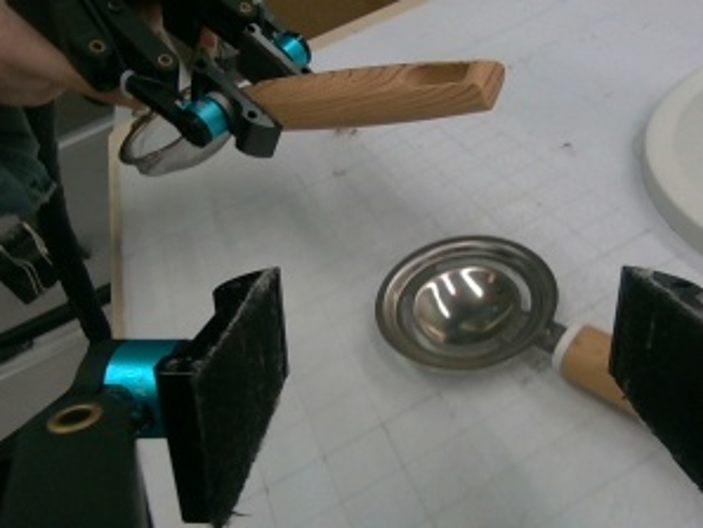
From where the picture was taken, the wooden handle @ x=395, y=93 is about 16.6 centimetres away.
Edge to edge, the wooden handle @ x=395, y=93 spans 1.9 centimetres.
